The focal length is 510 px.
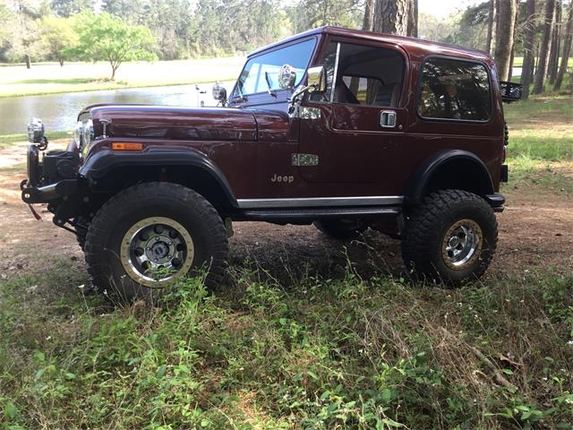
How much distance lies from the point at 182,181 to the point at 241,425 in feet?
6.88

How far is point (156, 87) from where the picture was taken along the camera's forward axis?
49.9 m

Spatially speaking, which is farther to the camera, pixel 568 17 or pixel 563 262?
pixel 568 17

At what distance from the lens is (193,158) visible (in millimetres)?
3637

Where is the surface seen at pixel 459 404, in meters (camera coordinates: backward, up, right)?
(-2.53, -0.94, 0.86)

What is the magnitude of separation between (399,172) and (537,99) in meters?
24.9

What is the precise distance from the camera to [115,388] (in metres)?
2.65

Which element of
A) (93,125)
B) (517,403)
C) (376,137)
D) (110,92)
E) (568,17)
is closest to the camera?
(517,403)

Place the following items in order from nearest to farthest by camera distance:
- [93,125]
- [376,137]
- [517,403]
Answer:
[517,403] < [93,125] < [376,137]

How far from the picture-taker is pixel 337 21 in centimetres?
2128

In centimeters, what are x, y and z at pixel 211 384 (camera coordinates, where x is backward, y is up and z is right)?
(-281, -93, -41)

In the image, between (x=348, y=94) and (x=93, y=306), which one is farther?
(x=348, y=94)

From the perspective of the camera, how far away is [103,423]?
2.45 meters

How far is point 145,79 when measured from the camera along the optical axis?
60.2 m

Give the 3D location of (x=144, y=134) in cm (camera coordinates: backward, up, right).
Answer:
(-360, 57, -100)

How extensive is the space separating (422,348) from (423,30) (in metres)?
62.4

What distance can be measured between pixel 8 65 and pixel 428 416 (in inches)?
3559

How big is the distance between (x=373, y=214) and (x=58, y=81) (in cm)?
6065

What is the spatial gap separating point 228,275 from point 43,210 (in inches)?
181

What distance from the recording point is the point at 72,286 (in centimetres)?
429

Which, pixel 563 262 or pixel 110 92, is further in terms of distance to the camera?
pixel 110 92

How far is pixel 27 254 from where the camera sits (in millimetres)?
5324

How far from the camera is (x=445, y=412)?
8.43 feet
